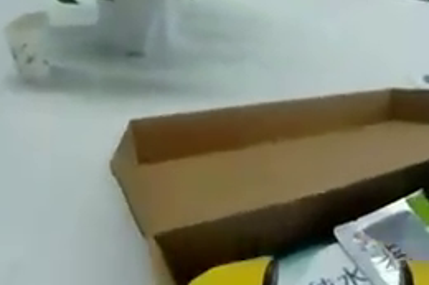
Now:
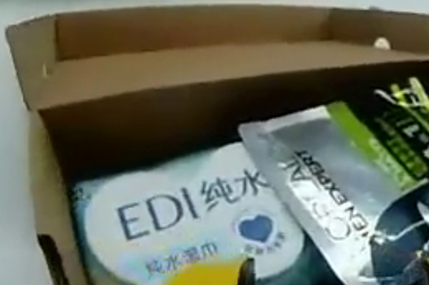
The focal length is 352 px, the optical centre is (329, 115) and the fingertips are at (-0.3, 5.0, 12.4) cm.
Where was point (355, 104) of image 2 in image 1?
out of view
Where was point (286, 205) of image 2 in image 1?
out of view
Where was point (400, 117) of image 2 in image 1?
out of view
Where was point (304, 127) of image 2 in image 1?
[389, 221]
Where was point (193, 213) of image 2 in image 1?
out of view
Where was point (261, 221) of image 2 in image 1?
out of view
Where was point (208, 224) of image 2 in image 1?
out of view
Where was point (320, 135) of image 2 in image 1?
[404, 227]
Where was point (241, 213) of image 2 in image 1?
out of view
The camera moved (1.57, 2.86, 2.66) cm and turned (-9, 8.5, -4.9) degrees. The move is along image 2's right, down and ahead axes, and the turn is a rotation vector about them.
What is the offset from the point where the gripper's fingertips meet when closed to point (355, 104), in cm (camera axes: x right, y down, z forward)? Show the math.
In image 1: out of view, so can't triangulate
Depth ≈ 23.8 cm
Right of the camera = (x − centre x) × depth ÷ focal length = (355 − 329) × 23.8 ÷ 352 = 1.8 cm
Down from the camera = (y − centre y) × depth ÷ focal length = (104 − 115) × 23.8 ÷ 352 = -0.7 cm
Offset = (right, down, depth) − fingertips = (1.8, -0.7, 23.8) − (-0.3, 5.0, 12.4) = (2.1, -5.7, 11.4) cm
If I closed now, would that point be between the fingertips? no
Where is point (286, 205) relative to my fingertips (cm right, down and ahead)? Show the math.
In image 1: out of view, so can't triangulate
Depth ≈ 16.2 cm
Right of the camera = (x − centre x) × depth ÷ focal length = (286 − 329) × 16.2 ÷ 352 = -2.0 cm
Down from the camera = (y − centre y) × depth ÷ focal length = (205 − 115) × 16.2 ÷ 352 = 4.1 cm
Offset = (right, down, depth) − fingertips = (-2.0, 4.1, 16.2) − (-0.3, 5.0, 12.4) = (-1.7, -0.9, 3.8) cm
If I closed now, would that point be between the fingertips? no
